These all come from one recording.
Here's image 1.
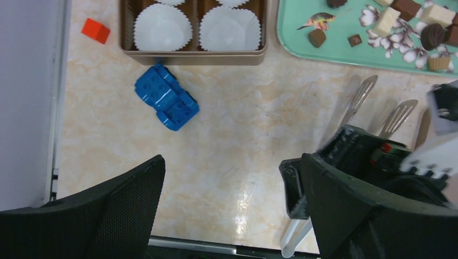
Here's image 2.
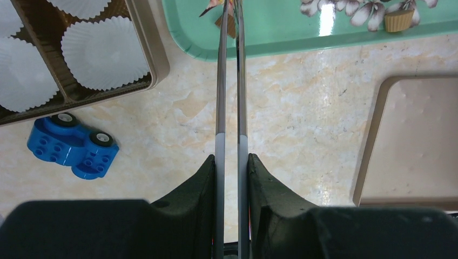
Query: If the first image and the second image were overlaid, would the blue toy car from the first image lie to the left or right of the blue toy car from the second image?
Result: right
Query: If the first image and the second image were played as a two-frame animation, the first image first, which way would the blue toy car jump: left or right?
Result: left
